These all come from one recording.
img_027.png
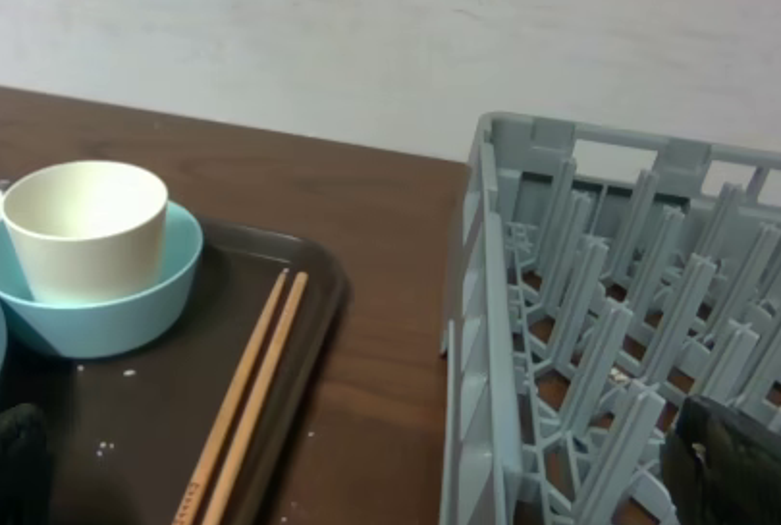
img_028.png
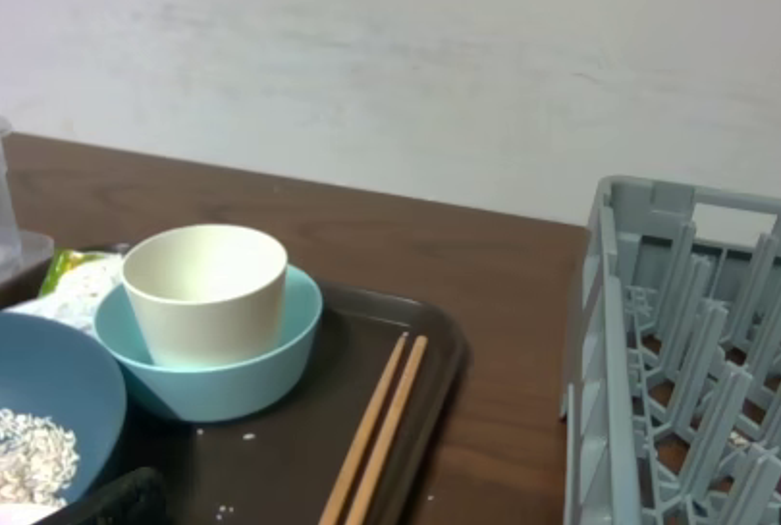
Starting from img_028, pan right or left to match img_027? right
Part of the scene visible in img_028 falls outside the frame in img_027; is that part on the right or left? left
